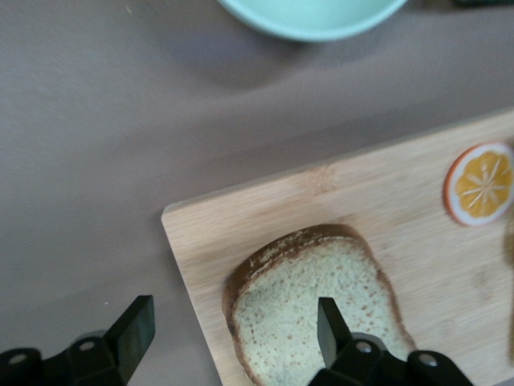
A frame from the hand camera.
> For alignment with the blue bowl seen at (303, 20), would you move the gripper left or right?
Right
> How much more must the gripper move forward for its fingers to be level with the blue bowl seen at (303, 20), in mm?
Approximately 7mm
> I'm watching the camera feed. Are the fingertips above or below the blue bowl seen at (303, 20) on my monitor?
Below
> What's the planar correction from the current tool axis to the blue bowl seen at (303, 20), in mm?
Right by 33mm, then up by 147mm
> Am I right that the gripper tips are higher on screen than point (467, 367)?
Yes
